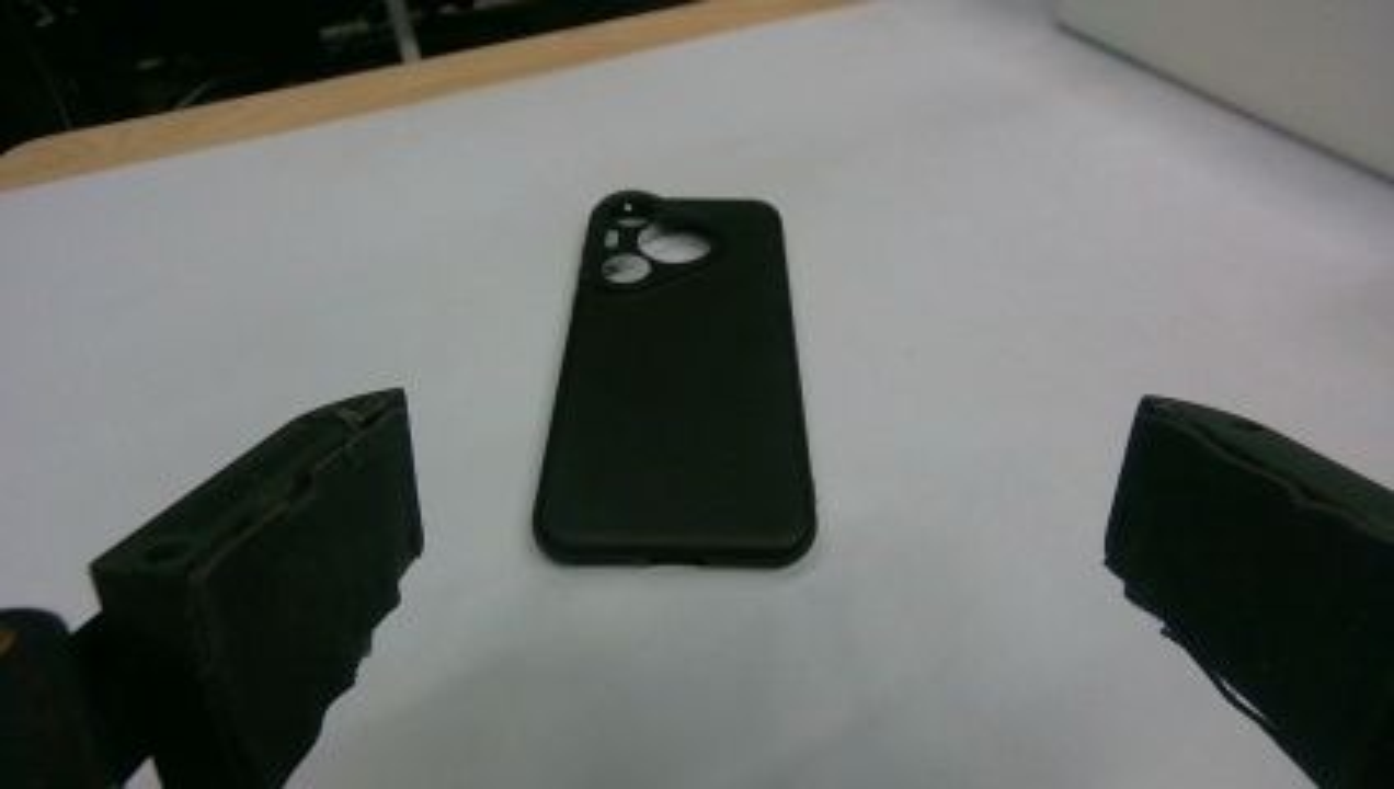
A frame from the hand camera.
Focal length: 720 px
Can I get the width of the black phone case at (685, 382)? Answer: That'd be about 0.077m.
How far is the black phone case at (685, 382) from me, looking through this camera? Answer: Depth: 0.227m.
